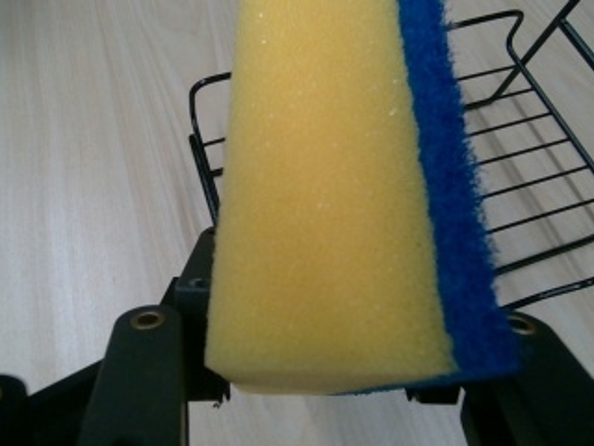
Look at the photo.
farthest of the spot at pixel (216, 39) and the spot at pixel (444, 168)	The spot at pixel (216, 39)
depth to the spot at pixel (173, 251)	21.9 centimeters
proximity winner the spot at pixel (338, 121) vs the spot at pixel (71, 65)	The spot at pixel (338, 121)
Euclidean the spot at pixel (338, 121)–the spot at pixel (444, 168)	1.9 centimeters
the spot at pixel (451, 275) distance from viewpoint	6.3 centimeters
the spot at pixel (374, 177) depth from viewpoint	6.7 centimeters
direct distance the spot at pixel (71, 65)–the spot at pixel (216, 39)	10.1 centimeters
